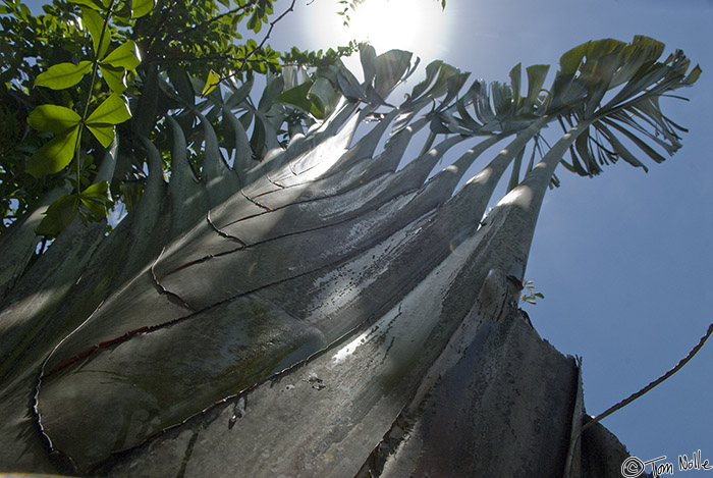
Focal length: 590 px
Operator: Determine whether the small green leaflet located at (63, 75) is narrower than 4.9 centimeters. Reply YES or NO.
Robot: YES
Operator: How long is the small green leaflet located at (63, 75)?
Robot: 6.0 centimeters
